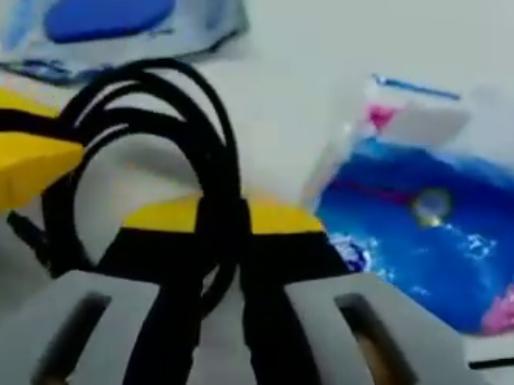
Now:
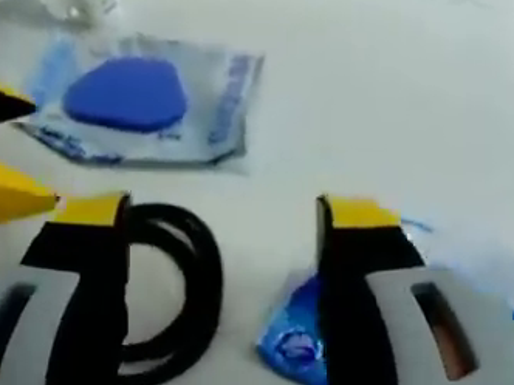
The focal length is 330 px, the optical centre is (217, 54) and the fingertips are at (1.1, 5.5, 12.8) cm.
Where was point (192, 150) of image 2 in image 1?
[189, 40]
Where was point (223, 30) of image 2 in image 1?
out of view
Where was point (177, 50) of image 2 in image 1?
out of view
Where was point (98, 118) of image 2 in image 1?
[81, 33]
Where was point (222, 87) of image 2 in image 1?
out of view
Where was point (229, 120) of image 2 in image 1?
[224, 1]
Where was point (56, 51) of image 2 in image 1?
out of view
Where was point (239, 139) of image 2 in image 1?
[239, 17]
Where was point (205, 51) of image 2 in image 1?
out of view
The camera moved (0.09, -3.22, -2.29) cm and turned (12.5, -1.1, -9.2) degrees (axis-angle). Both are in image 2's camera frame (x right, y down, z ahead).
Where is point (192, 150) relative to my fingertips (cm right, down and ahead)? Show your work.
Match in image 1: (189, 40)
Lens distortion: small
Corrected for the turn = (189, 40) rotated by (-12.5, 1.1, 9.2) degrees = (192, 108)
Disparity in y = 108 - 150 = -42 px
Pixels from centre = 108 - 54 = 54 px
Depth = (focal length * move down - pixels from centre * move ahead) / disparity = (330 * (-3.22) - 54 * (-2.29)) / (-42) = (-1062.6 - (-123.66)) / (-42) = -938.94 / (-42) = 22.4 cm
Right of the camera ~ -1.7 cm
Down from the camera ~ 6.7 cm
Offset = (right, down, depth) - fingertips = (-1.7, 6.7, 22.4) - (1.1, 5.5, 12.8) = (-2.8, 1.2, 9.6) cm
Between the fingers? no
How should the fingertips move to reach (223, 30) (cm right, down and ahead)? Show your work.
Match in image 1: out of view, so can't triangulate
Depth ~ 33.0 cm
Right of the camera = (x - centre x) * depth / focal length = (223 - 217) * 33.0 / 330 = 0.6 cm
Down from the camera = (y - centre y) * depth / focal length = (30 - 54) * 33.0 / 330 = -2.4 cm
Offset = (right, down, depth) - fingertips = (0.6, -2.4, 33.0) - (1.1, 5.5, 12.8) = (-0.5, -7.9, 20.2) cm
Between the fingers? no
